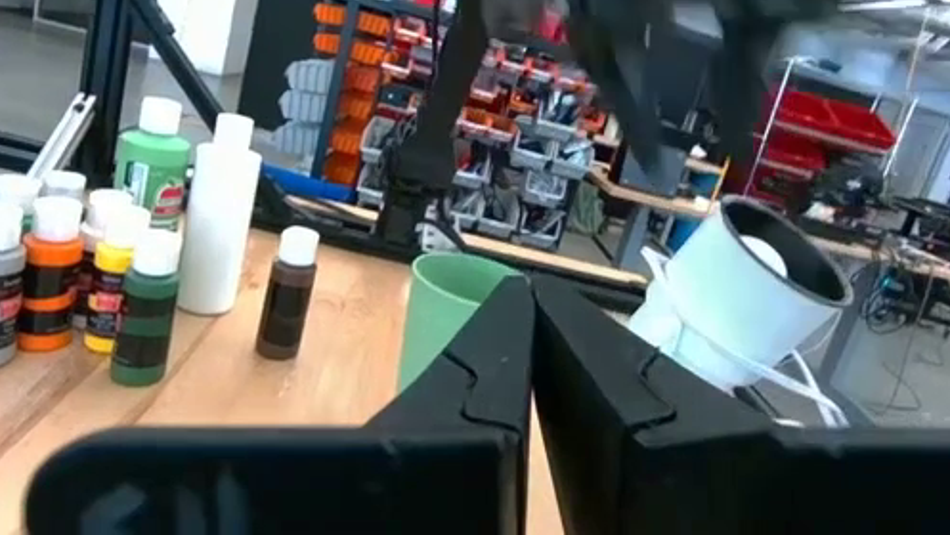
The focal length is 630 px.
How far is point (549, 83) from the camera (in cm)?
224.6
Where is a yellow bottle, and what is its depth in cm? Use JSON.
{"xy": [129, 220], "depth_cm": 41.4}
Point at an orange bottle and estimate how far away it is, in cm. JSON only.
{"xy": [52, 241], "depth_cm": 39.5}
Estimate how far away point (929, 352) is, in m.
3.634
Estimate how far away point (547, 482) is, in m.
0.419
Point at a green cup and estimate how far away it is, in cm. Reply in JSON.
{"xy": [455, 274], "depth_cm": 43.2}
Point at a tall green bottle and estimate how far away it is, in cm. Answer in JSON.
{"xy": [153, 151], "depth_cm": 46.2}
